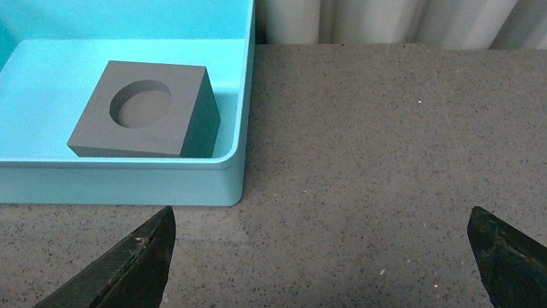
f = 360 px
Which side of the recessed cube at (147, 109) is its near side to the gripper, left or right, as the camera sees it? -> right
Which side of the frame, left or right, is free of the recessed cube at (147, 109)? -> right
